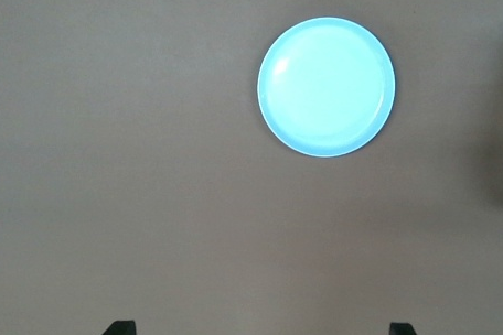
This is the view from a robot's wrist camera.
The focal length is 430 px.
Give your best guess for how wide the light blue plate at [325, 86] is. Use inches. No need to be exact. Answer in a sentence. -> The width of the light blue plate at [325, 86] is 7 inches.
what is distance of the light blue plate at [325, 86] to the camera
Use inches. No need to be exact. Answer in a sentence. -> The depth at the light blue plate at [325, 86] is 23 inches.
